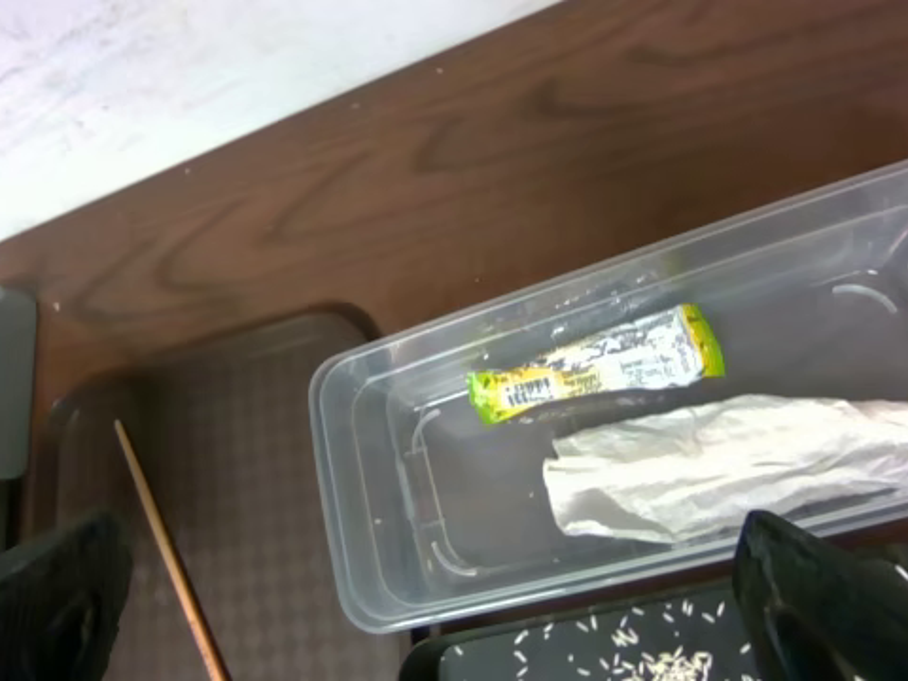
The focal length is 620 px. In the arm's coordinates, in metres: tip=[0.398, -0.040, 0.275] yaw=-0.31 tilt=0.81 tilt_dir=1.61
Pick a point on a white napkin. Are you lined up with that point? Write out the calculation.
White napkin: at (659, 479)
Going straight down, the gripper lands at: (594, 549)
Error right in the picture: about 0.038 m
Error up in the picture: about 0.035 m
Picture right, in the arm's axes = (cos(yaw), sin(yaw)) = (cos(-0.31), sin(-0.31)) = (0.952, -0.305)
Picture up, in the arm's axes = (-sin(yaw), cos(yaw)) = (0.305, 0.952)
Move = error right * picture right + error up * picture up = 0.038 * (0.952, -0.305) + 0.035 * (0.305, 0.952) = (0.047, 0.022) m
Target = tip + move = (0.398, -0.040) + (0.047, 0.022) = (0.445, -0.018) m
Distance to move = sqrt(0.047^2 + 0.022^2) = 0.052 m
Lined up (within 0.02 m)? 0.052 >= 0.02, so no
